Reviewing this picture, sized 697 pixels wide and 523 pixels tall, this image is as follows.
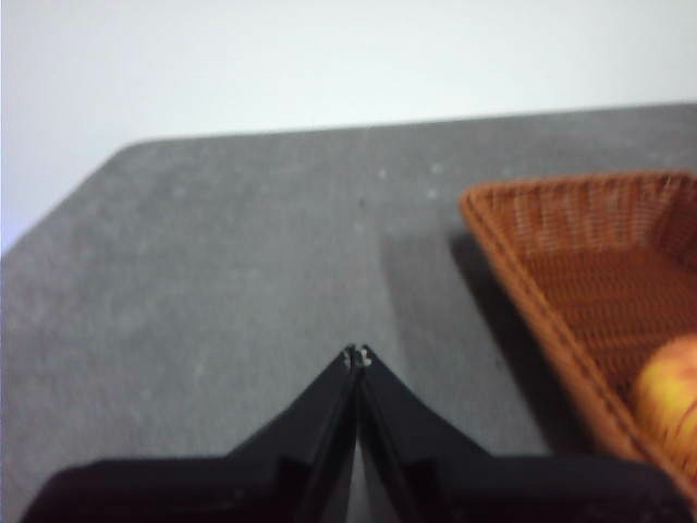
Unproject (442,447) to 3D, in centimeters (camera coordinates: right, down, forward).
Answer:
(1.4, 3.0, 8.1)

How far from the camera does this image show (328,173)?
0.590 metres

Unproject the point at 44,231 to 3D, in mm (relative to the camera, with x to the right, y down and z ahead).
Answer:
(-313, -31, 497)

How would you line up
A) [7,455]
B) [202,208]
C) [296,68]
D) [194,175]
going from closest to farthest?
1. [7,455]
2. [202,208]
3. [194,175]
4. [296,68]

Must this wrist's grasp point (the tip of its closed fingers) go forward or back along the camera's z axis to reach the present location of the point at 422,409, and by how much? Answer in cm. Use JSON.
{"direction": "back", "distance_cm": 2.7}

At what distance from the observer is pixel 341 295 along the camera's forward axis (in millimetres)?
376

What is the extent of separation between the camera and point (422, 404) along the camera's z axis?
9.8 cm

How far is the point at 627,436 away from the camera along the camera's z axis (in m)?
0.184

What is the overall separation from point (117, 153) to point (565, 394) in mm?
662

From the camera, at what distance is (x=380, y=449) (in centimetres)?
9.2

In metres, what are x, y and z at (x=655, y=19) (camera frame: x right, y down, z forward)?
(0.425, -0.347, 0.705)

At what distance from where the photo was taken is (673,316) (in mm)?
317

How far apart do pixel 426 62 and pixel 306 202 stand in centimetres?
33.1

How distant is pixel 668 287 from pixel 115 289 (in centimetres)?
41.2

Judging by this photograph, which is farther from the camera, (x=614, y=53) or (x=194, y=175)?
(x=614, y=53)

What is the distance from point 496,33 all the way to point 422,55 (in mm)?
107

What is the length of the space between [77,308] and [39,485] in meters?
0.160

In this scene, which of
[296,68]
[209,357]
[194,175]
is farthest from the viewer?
[296,68]

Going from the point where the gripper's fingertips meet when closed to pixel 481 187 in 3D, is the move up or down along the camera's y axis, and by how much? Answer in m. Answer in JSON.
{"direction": "up", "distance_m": 0.087}

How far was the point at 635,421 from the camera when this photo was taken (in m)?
0.198

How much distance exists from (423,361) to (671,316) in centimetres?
16.1

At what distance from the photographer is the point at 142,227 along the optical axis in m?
0.493

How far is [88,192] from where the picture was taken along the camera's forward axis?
57.9 centimetres

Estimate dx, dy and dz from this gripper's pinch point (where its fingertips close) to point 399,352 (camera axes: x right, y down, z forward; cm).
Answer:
(2.6, 2.9, 19.5)

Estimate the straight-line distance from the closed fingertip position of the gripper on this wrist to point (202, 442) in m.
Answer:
0.180

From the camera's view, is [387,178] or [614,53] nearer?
[387,178]

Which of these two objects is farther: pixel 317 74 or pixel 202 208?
pixel 317 74
